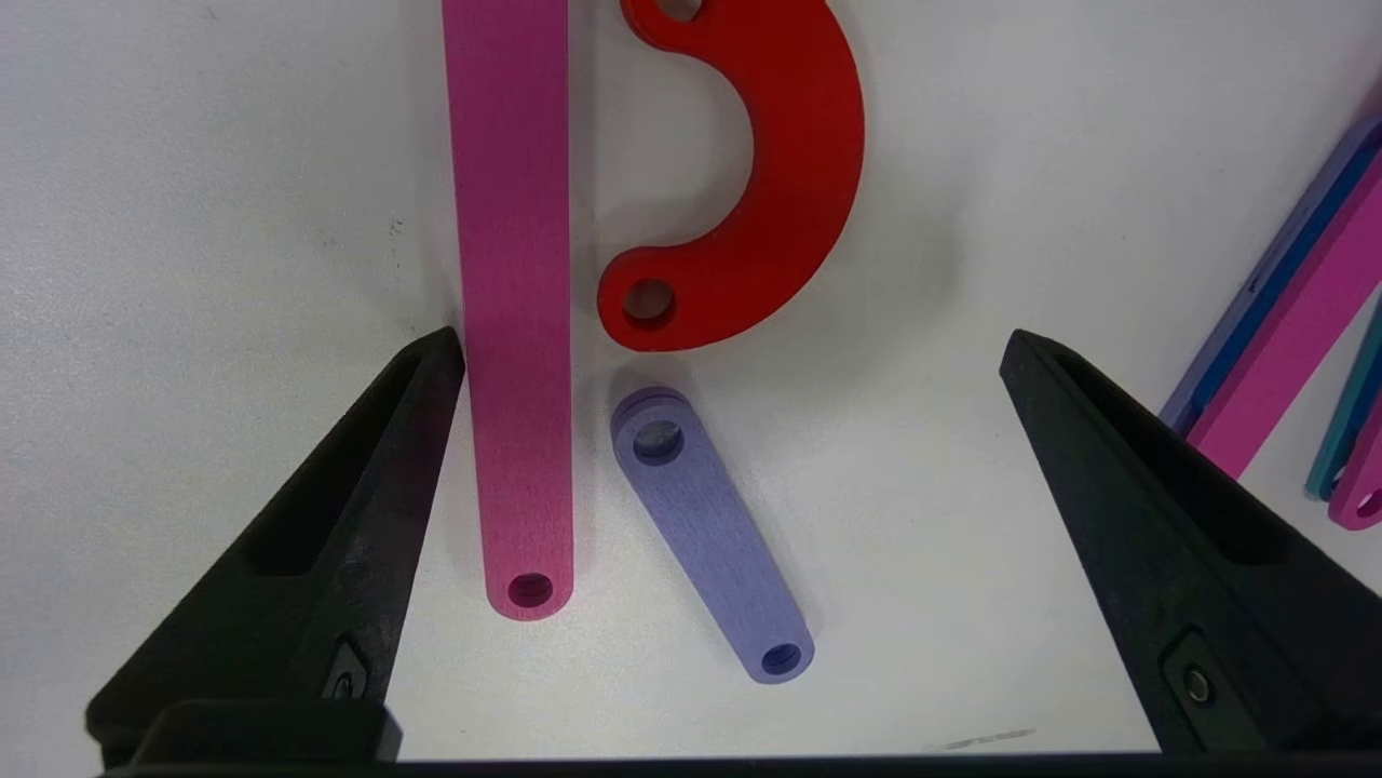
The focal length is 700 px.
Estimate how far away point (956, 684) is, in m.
0.199
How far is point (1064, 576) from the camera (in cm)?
19.0
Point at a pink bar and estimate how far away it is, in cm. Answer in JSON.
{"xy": [510, 324], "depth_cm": 11.9}
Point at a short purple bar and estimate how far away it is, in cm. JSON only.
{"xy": [714, 541], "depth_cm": 15.2}
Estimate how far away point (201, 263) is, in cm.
11.3
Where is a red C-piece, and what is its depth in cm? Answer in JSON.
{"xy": [778, 195], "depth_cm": 12.4}
